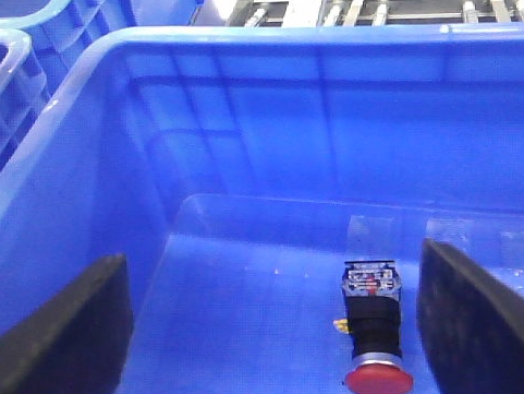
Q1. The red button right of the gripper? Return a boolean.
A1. true

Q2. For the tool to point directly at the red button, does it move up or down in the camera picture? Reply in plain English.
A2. From the wrist cam's viewpoint, getting the tool on the red button means going down.

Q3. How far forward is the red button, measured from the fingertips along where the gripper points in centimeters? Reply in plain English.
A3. The forward distance from the fingertips along the tool axis to the red button is 13.1 centimeters.

